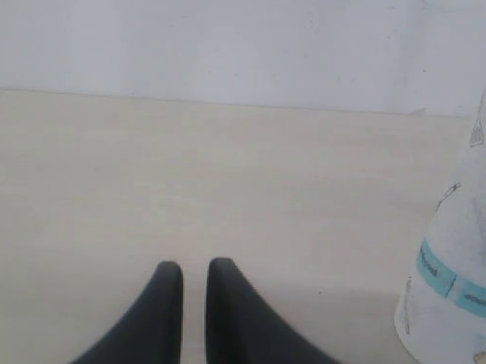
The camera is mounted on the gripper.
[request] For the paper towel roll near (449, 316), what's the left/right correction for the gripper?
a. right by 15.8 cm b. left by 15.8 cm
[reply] a
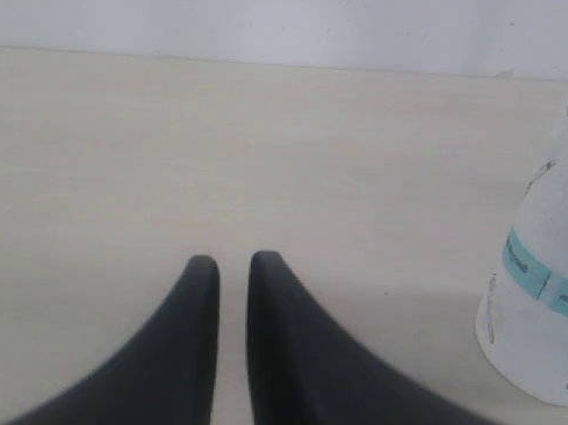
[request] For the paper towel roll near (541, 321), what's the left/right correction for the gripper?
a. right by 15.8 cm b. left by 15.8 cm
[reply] a
